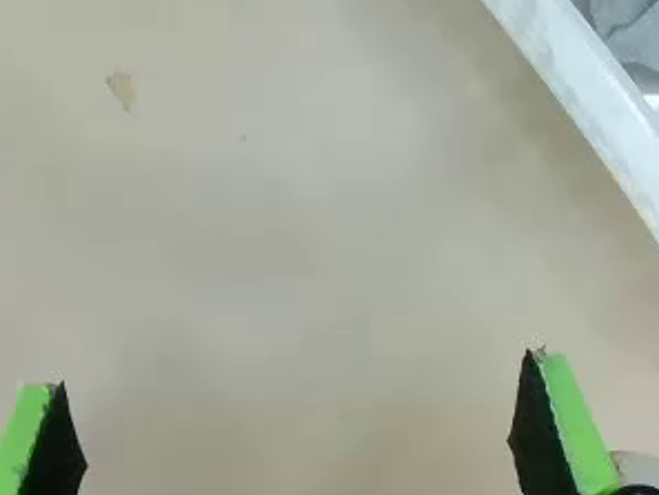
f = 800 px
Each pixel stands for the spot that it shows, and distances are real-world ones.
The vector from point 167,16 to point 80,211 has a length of 3 in.
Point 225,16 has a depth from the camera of 10 in.
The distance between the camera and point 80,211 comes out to 10 in.
